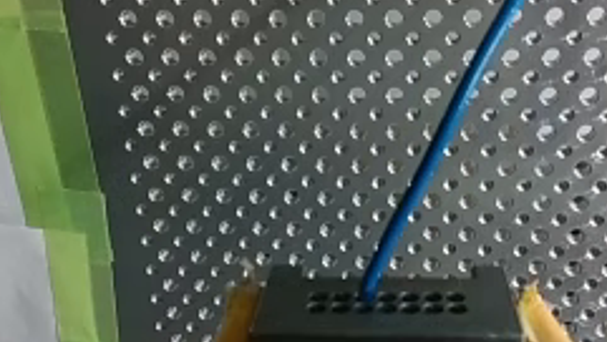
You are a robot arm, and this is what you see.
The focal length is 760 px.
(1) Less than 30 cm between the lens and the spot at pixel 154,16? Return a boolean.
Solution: false
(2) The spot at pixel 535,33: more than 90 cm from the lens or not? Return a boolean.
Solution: false
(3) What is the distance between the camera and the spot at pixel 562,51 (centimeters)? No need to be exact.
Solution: ~37 cm
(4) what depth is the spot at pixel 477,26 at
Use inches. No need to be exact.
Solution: ~15 in
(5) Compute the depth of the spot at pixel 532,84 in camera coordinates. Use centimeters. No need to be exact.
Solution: ~38 cm
